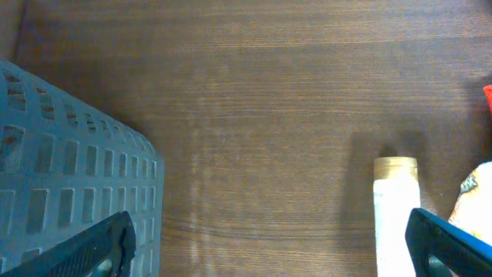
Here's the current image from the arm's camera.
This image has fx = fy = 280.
**Is the grey slotted basket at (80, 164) inside 0.3 m of the manipulator's finger tips? (Y/N)**
Y

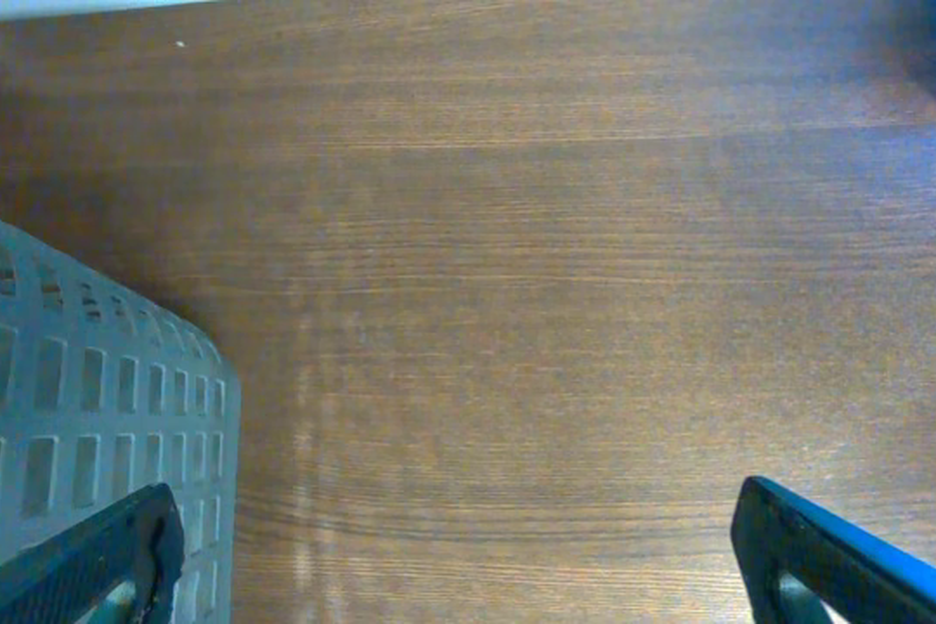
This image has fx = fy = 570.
**Is the grey slotted basket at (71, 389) inside 0.12 m of the manipulator's finger tips? (Y/N)**
N

